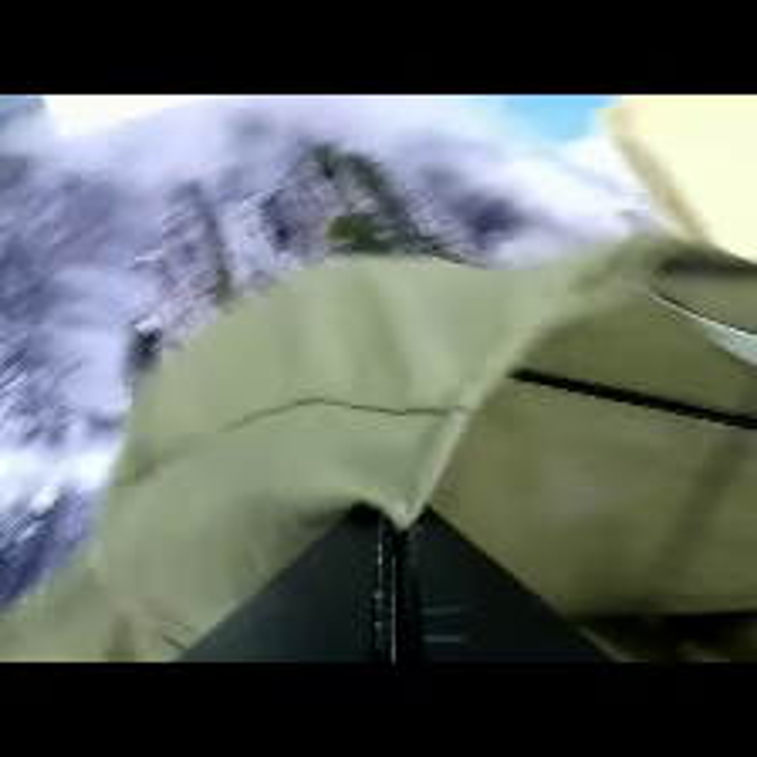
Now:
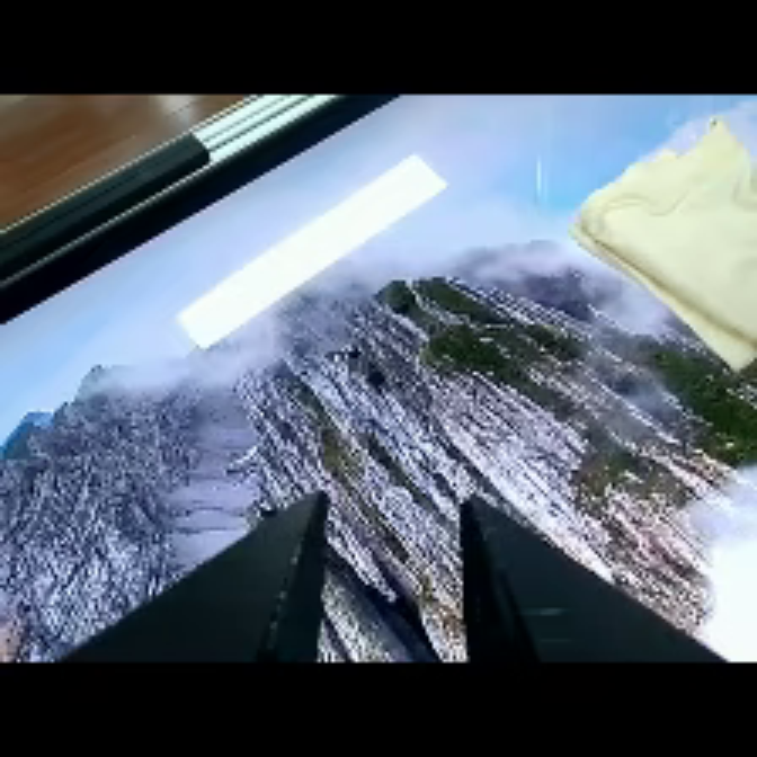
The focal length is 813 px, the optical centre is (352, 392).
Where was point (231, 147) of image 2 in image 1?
out of view
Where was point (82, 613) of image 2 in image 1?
out of view
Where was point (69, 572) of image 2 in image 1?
out of view
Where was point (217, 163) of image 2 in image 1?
out of view
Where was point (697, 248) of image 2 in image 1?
[710, 201]
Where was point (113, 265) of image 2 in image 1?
out of view
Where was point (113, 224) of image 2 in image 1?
out of view
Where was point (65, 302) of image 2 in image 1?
out of view
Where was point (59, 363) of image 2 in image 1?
out of view
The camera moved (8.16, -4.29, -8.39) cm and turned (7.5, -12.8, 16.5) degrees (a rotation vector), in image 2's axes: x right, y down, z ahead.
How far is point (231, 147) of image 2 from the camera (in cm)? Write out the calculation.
Same point in image 1: out of view, so can't triangulate
Depth ≈ 81.9 cm
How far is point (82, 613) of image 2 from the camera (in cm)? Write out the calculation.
Same point in image 1: out of view, so can't triangulate
Depth ≈ 55.6 cm
